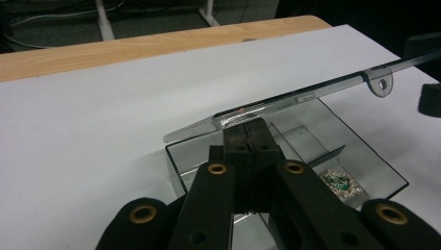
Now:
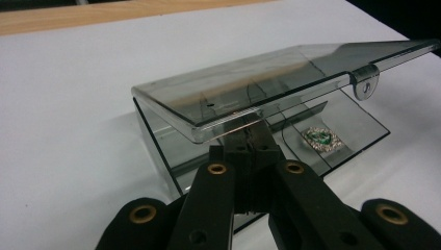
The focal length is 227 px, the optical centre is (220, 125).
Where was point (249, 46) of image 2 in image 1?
[268, 84]
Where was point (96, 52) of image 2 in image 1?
[126, 90]
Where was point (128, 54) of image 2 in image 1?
[156, 92]
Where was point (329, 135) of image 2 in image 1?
[346, 180]
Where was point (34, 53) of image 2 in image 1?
[72, 91]
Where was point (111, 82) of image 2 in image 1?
[141, 121]
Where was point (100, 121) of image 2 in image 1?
[131, 160]
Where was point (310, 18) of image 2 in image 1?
[326, 54]
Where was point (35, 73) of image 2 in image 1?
[73, 111]
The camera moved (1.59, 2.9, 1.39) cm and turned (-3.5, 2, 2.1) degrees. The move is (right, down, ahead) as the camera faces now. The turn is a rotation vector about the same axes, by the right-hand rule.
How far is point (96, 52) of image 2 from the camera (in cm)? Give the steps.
Match in image 1: (126, 90)
Lens distortion: small
With the camera's turn undone = (126, 90) rotated by (3.5, -2, -2.1) degrees = (114, 79)
Shift in y = 79 - 52 = 27 px
Pixels from centre = 79 - 125 = -46 px
Depth = (focal length * move down - pixels from centre * move ahead) / shift = (227 * 2.9 - (-46) * 1.39) / 27 = (658.3 - (-63.94)) / 27 = 722.24 / 27 = 26.7 cm
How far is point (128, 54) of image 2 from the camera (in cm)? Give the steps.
Match in image 1: (156, 92)
Lens distortion: small
With the camera's turn undone = (156, 92) rotated by (3.5, -2, -2.1) degrees = (145, 80)
Shift in y = 80 - 54 = 26 px
Pixels from centre = 80 - 125 = -45 px
Depth = (focal length * move down - pixels from centre * move ahead) / shift = (227 * 2.9 - (-45) * 1.39) / 26 = (658.3 - (-62.55)) / 26 = 720.85 / 26 = 27.7 cm
